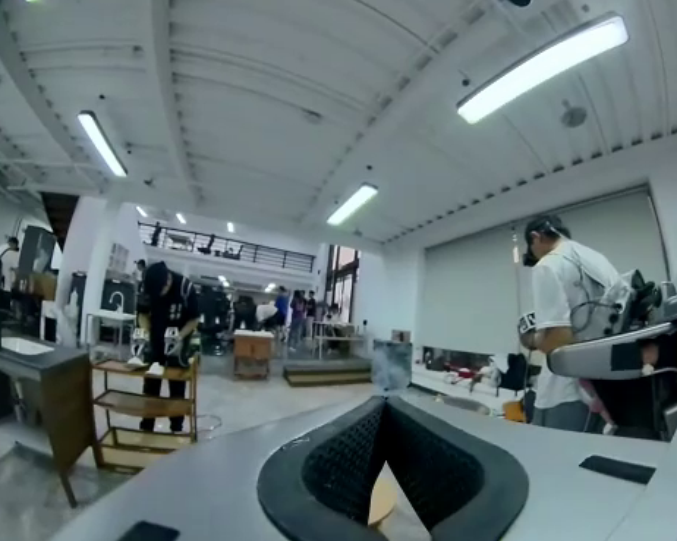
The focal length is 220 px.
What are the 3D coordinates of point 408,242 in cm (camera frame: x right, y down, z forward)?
(127.4, -53.1, 395.0)

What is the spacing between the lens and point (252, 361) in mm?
3295

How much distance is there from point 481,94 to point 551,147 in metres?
1.26

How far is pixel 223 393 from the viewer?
2477mm

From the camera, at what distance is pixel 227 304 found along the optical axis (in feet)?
14.02

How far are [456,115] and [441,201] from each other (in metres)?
1.47

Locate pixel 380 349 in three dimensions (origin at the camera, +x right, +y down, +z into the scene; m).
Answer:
(0.662, 1.300, 3.435)

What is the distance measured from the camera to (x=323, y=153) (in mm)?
2311

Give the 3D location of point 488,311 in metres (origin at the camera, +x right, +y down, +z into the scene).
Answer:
(2.004, 0.540, 2.517)

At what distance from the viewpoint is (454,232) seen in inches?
119.24

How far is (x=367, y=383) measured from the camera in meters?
3.47

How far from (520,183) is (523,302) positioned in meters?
1.48

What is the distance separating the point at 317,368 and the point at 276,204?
2.78 metres

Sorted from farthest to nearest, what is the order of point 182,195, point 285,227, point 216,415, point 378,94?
point 285,227, point 182,195, point 216,415, point 378,94

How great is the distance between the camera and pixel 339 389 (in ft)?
10.20

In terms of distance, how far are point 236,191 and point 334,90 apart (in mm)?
2215

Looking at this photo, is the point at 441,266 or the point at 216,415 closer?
the point at 216,415

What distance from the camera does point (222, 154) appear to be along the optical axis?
2395 millimetres

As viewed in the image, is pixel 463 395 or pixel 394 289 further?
pixel 394 289

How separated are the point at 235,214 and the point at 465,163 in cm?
354.9

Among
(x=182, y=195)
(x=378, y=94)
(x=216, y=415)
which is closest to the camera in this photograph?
(x=378, y=94)

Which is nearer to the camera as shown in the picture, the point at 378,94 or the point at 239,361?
the point at 378,94

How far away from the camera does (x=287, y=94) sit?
1.62m
